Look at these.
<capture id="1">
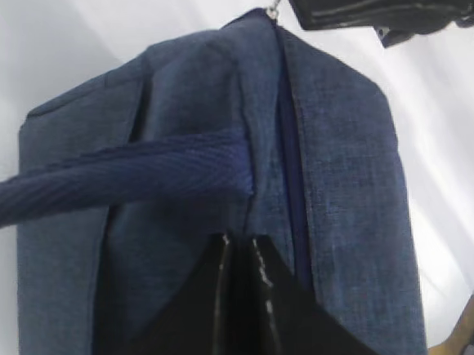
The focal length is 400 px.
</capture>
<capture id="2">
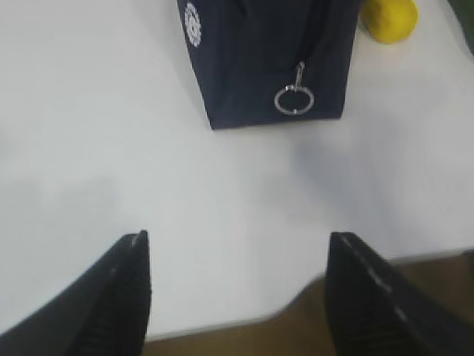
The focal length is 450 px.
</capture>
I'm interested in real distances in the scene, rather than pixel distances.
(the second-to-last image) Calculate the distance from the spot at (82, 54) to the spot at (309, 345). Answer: Measured point to point, the spot at (82, 54) and the spot at (309, 345) are 30.1 centimetres apart.
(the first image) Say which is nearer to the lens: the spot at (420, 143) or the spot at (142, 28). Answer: Between the spot at (142, 28) and the spot at (420, 143), the nearer to the camera turns out to be the spot at (142, 28).
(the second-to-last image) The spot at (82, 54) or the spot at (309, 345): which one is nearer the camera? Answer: Comparing how far the spot at (82, 54) and the spot at (309, 345) are from the camera, the nearer is the spot at (309, 345).
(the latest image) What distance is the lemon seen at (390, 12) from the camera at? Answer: From the lens, the lemon seen at (390, 12) is about 40.9 centimetres away.
